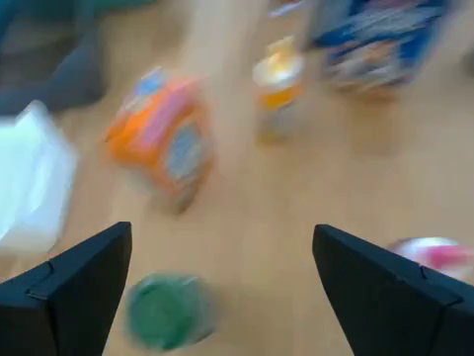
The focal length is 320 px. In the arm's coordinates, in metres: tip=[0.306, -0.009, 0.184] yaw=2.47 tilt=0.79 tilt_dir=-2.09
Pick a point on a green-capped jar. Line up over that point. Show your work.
Green-capped jar: pixel (164, 309)
Spot straight below the gripper: (237, 293)
Error right in the picture ≈ -0.041 m
Error up in the picture ≈ -0.019 m
Picture right, in the arm's axes = (cos(yaw), sin(yaw)) = (cos(2.47), sin(2.47)) = (-0.783, 0.622)
Picture up, in the arm's axes = (-sin(yaw), cos(yaw)) = (-0.622, -0.783)
Move = error right * picture right + error up * picture up = -0.041 * (-0.783, 0.622) + (-0.019) * (-0.622, -0.783) = (0.044, -0.011) m
Goal = tip + move = (0.306, -0.009) + (0.044, -0.011) = (0.350, -0.020) m
Distance to move = sqrt(0.044^2 + (-0.011)^2) = 0.045 m
Lined up to begin with (within 0.02 m)? 0.045 >= 0.02, so no
